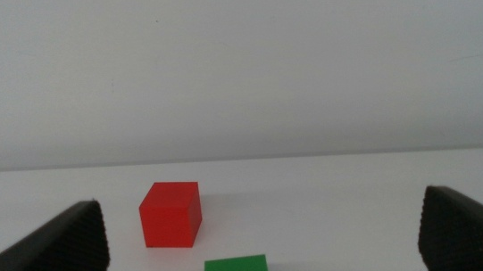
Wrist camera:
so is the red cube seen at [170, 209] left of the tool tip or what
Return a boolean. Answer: true
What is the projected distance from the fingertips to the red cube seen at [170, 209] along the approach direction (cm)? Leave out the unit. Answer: 24.0
